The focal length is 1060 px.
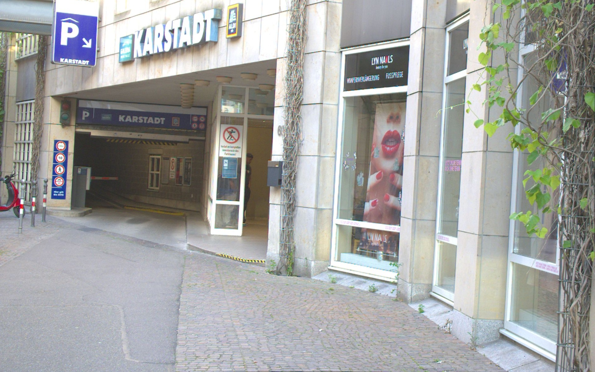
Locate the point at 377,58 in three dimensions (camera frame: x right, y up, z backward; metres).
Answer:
(1.12, 1.69, -14.61)

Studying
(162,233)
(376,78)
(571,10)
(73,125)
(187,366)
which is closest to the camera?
(571,10)

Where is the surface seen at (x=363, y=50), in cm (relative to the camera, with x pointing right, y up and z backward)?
(94, 182, -1480)

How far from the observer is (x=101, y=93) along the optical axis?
1068 inches

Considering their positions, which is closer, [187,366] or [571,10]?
[571,10]

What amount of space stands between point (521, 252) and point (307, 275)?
6450 millimetres

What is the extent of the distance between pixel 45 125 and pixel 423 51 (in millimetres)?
18839

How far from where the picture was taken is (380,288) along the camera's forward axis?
548 inches

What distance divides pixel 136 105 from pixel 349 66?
15.1m

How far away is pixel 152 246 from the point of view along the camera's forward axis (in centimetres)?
1979

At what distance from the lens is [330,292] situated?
13.6 m

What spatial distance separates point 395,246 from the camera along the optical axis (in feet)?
46.0

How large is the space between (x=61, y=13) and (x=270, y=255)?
9.59m

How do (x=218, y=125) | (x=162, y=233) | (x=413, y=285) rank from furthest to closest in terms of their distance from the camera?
(x=218, y=125), (x=162, y=233), (x=413, y=285)

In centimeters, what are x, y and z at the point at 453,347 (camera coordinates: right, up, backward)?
(143, -149, -964)

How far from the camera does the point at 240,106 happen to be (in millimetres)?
21946

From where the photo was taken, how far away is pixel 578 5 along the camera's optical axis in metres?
6.30

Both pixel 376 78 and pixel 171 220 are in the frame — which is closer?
pixel 376 78

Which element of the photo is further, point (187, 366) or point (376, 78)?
point (376, 78)

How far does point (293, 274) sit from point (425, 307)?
421cm

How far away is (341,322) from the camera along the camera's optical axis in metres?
10.8

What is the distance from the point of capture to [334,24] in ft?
49.8

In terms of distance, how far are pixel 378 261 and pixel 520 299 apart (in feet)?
17.0
